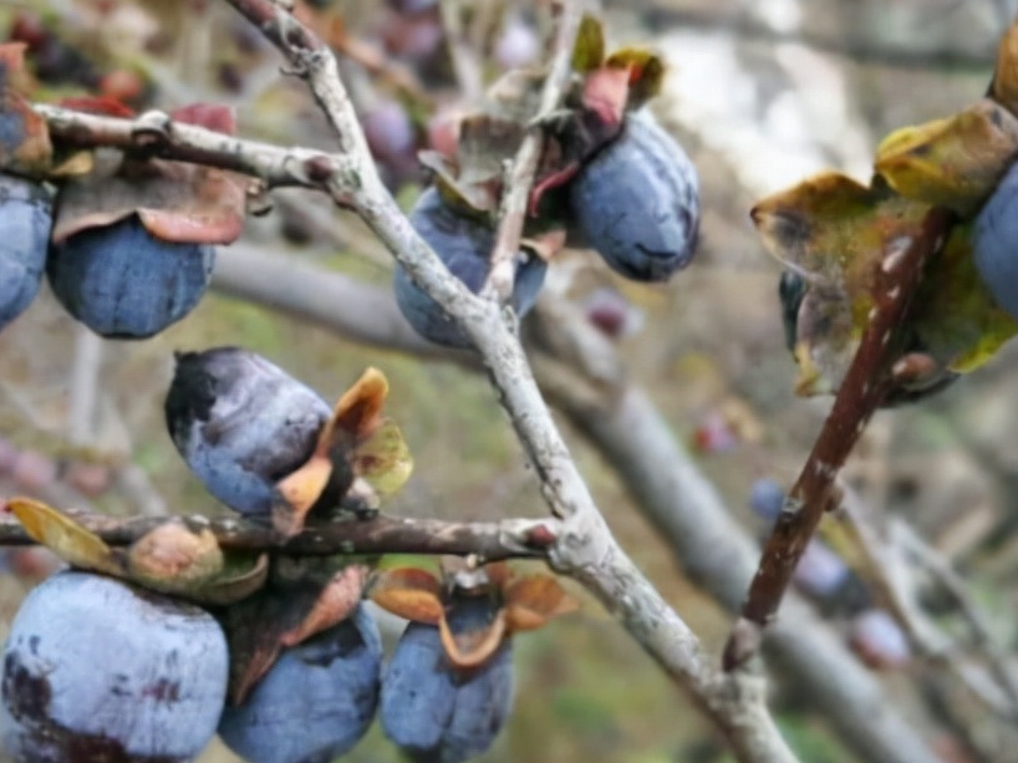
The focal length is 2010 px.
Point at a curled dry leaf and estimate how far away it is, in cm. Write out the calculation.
Pixel: (66, 538)
Opposite edges: (9, 502), (123, 575)
Apparent size = sqrt((123 - 9)^2 + (575 - 502)^2) = 135 px
Physical size: about 1.0 cm
Distance = focal length * physical size / apparent size = 2010 * 1.0 / 135 = 14.9 cm
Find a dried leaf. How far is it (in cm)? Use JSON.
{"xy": [955, 157], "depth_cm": 13.5}
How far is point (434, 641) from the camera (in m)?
0.163
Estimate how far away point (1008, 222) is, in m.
0.134
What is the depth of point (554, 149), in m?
0.173
